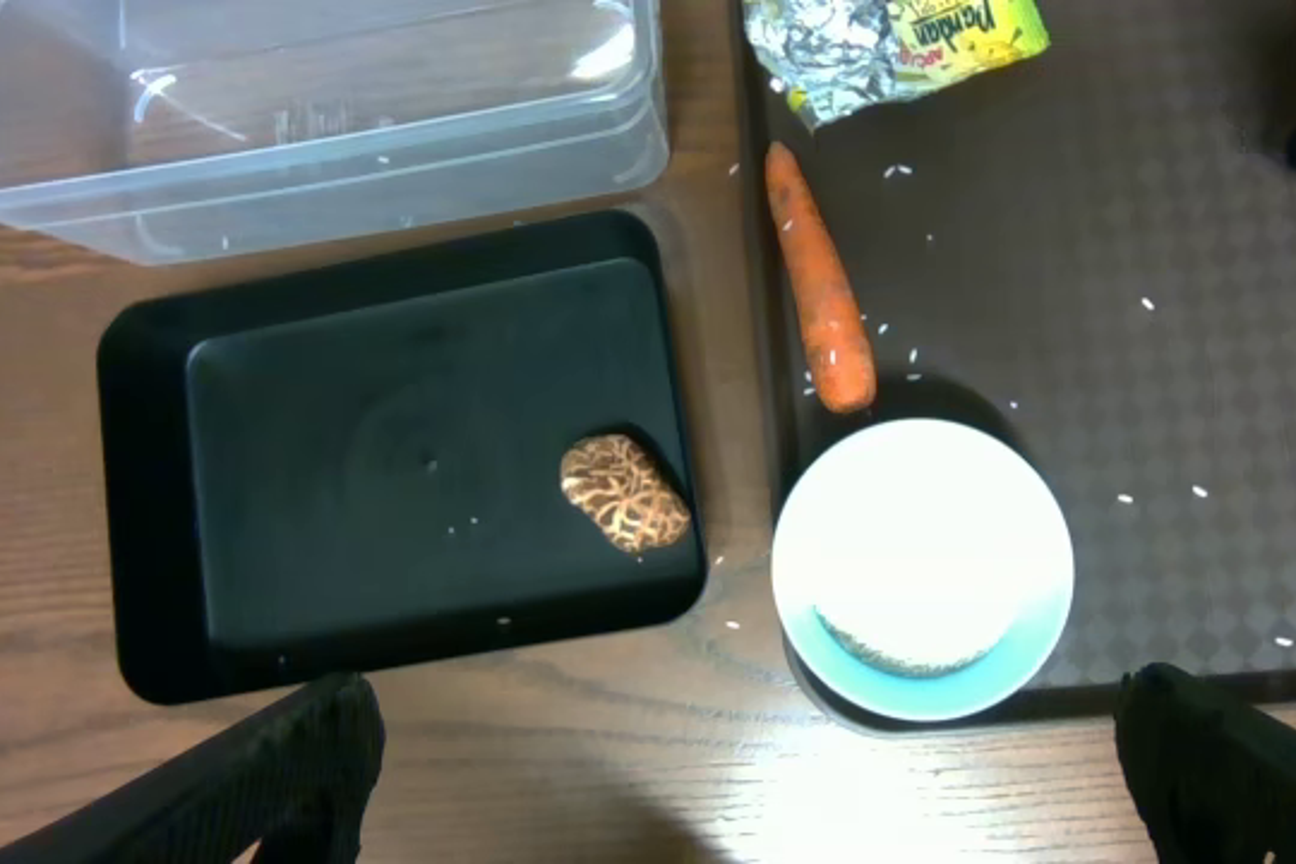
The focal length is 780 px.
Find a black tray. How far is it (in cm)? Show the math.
Pixel: (351, 404)
Opposite edges: (108, 505), (679, 410)
Apparent span = √((679 - 108)² + (505 - 410)²) = 579 px
Real span ≈ 26.8 cm
Distance from the camera = focal length × real span / apparent span = 780 × 26.8 / 579 = 36.1 cm
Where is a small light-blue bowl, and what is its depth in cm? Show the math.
Pixel: (980, 483)
Opposite edges: (774, 571), (1074, 571)
Apparent span = 1074 - 774 = 300 px
Real span ≈ 12.0 cm
Distance from the camera = focal length × real span / apparent span = 780 × 12.0 / 300 = 31.2 cm
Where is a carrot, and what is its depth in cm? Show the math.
Pixel: (836, 346)
Opposite edges: (779, 143), (855, 409)
Apparent span = √((855 - 779)² + (409 - 143)²) = 277 px
Real span ≈ 13.4 cm
Distance from the camera = focal length × real span / apparent span = 780 × 13.4 / 277 = 37.7 cm
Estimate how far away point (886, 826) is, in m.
0.348
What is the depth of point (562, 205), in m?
0.392
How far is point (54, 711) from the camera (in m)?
0.386
